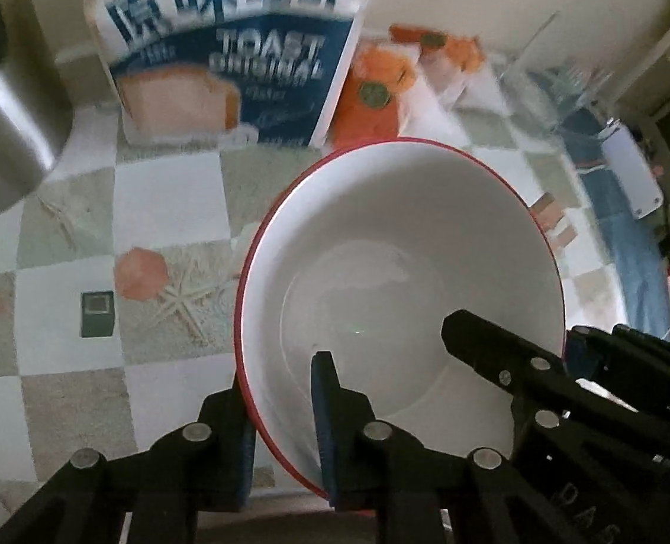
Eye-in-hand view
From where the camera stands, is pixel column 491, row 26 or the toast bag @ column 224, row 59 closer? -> the toast bag @ column 224, row 59
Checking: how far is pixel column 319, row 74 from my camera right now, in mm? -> approx. 156 millimetres
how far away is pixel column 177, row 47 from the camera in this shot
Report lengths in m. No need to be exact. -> approx. 0.12 metres
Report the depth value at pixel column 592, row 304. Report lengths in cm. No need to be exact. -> approx. 27 centimetres
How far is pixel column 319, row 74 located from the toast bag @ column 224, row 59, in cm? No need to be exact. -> approx. 5 centimetres
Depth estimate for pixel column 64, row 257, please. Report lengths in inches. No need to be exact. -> approx. 6 inches
